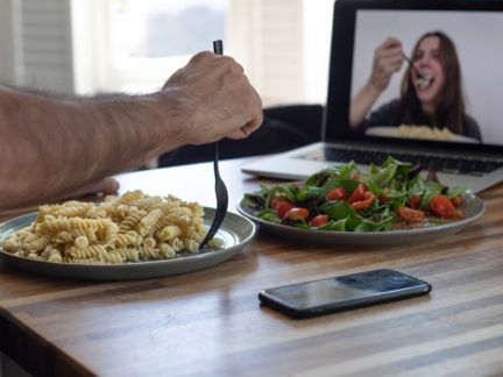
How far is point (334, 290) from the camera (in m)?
1.229
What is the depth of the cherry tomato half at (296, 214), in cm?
149.7
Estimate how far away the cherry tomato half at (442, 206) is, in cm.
153.4
